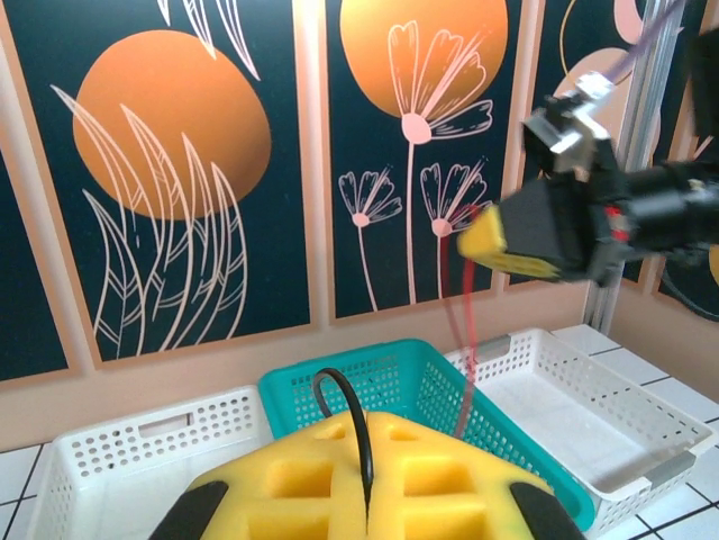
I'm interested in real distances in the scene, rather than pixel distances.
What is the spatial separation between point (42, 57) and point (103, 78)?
60 mm

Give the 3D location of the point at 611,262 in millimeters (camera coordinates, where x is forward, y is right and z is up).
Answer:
(264, 152, 6)

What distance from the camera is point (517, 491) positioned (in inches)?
2.45

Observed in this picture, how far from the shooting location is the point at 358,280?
0.731 m

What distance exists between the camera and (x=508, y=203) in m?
0.293

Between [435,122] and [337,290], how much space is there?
0.303 metres

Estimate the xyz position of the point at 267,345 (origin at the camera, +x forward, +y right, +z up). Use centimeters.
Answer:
(71.3, -14.3, -11.8)

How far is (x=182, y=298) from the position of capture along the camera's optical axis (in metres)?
0.638

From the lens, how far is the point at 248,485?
0.063 m

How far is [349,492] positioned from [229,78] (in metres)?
0.589

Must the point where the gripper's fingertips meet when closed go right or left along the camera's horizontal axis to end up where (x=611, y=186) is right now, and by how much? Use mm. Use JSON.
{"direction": "right", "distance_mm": 142}

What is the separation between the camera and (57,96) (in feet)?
1.647

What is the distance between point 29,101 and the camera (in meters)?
0.495

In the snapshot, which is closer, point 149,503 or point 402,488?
point 402,488

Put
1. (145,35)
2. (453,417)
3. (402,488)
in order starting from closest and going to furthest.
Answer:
(402,488), (145,35), (453,417)

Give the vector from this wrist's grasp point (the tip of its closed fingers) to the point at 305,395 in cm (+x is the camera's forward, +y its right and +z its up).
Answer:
(53.6, -7.6, -14.0)

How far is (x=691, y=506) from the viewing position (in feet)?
1.743

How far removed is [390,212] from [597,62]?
1.439 feet

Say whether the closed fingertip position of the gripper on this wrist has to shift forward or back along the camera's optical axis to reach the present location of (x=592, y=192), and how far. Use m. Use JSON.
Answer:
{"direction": "forward", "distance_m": 0.162}

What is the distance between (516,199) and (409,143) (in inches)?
16.25

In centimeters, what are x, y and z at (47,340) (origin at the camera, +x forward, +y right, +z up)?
(59.2, -41.7, -9.1)

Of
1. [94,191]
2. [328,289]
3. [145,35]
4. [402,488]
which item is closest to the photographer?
[402,488]

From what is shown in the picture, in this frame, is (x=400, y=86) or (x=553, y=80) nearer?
(x=400, y=86)

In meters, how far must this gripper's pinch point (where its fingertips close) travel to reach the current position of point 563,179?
0.253

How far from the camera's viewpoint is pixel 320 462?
0.071 metres

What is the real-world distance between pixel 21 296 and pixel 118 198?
176mm

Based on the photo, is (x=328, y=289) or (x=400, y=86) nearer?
(x=400, y=86)
